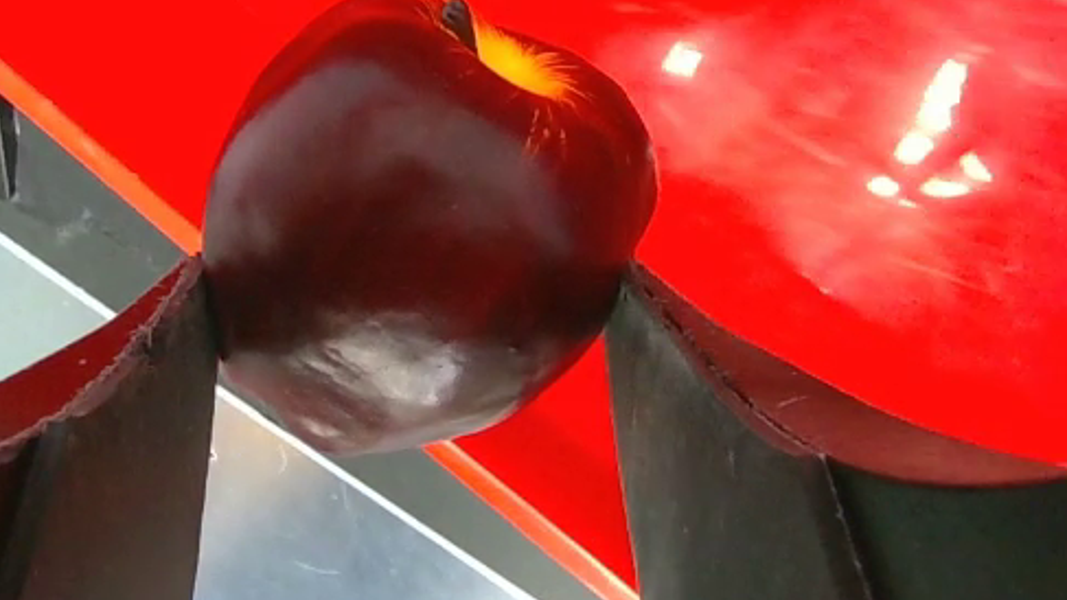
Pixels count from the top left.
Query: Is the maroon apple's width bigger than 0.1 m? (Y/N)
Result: N.
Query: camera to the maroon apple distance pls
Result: Approx. 0.118 m.
